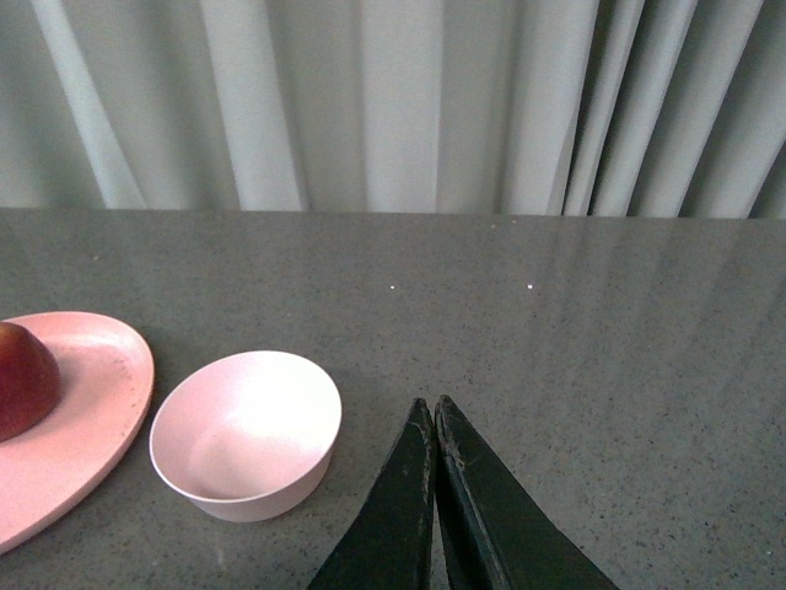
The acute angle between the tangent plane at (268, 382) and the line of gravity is 24°.
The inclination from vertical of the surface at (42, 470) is 89°.
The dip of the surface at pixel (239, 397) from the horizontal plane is 64°.
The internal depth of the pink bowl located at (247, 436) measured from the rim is 4.1 cm.
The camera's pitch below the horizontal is 35°.
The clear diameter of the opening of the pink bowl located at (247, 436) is 11.5 cm.
